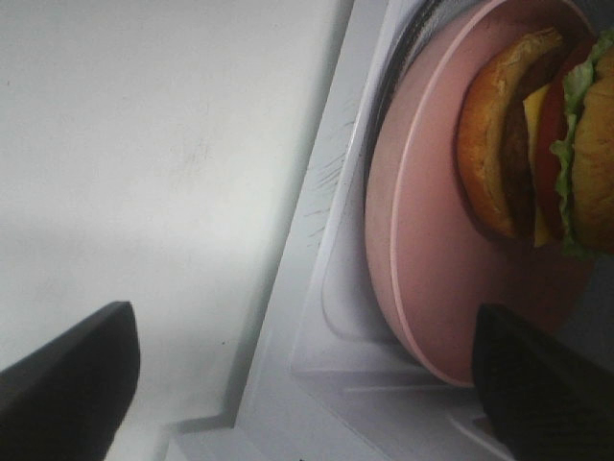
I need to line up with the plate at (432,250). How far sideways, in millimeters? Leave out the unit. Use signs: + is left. -69
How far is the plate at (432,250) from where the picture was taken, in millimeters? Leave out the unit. 254
